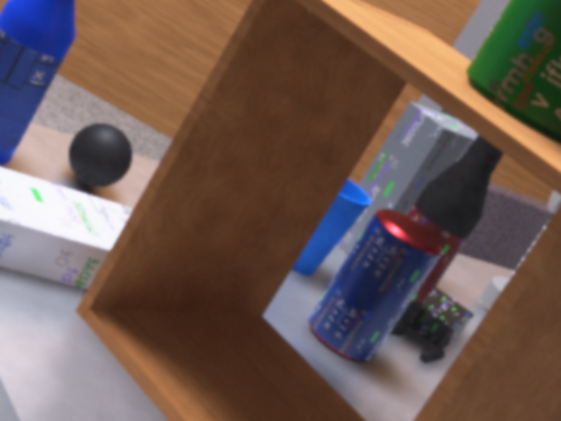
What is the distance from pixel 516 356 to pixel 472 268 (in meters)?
0.839

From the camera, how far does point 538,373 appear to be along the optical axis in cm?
68.9

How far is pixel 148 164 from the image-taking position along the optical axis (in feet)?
3.811

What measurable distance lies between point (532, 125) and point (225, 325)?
31.8 centimetres

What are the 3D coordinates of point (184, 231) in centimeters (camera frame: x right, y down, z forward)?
(-6.8, 1.5, 81.6)

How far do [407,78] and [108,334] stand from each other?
0.278 metres

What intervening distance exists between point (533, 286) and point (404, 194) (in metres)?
0.611

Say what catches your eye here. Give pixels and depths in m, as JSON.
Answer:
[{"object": "can", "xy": [374, 286], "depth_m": 0.966}, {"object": "bottle", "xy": [16, 66], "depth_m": 0.918}]

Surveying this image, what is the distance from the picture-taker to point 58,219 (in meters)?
0.831

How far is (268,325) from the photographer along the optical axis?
3.084 feet

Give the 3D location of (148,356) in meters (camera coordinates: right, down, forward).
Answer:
(-0.089, 0.098, 0.783)

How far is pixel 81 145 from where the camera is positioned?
3.270 ft

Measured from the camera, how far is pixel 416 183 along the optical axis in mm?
1217

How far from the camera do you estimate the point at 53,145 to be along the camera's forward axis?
1.064 metres

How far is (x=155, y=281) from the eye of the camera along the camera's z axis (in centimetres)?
82.8
